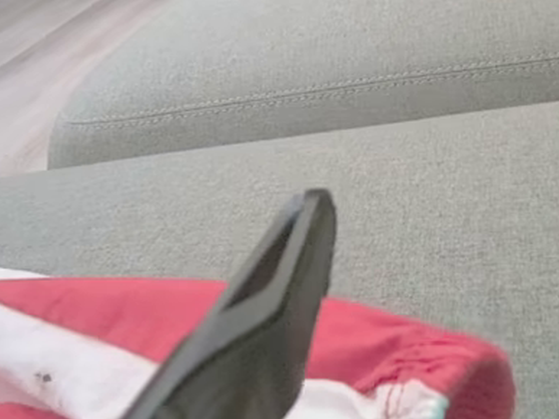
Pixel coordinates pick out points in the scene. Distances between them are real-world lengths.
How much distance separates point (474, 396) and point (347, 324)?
1.30 inches

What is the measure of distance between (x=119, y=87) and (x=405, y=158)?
38.0 cm

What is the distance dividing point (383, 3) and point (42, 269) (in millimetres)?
389

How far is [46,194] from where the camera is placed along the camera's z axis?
43.3 cm

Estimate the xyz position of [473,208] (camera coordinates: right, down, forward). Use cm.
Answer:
(7.6, 0.0, 27.9)

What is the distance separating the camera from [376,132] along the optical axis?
382 mm

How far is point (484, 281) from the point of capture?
0.238m

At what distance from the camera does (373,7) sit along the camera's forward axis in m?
0.611

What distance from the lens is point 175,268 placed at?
30.7 cm

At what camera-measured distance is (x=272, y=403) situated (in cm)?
8.8

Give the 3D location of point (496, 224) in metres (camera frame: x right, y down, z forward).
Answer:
(0.082, 0.007, 0.264)

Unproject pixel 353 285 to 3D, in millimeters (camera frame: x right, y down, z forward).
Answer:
(26, 27, 260)

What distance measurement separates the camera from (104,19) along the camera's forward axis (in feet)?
7.919

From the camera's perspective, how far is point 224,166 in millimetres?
396

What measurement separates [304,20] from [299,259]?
0.561 metres

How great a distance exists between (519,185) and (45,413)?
18.4 cm

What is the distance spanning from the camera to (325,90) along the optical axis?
1.855ft

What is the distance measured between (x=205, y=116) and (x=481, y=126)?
11.76 inches
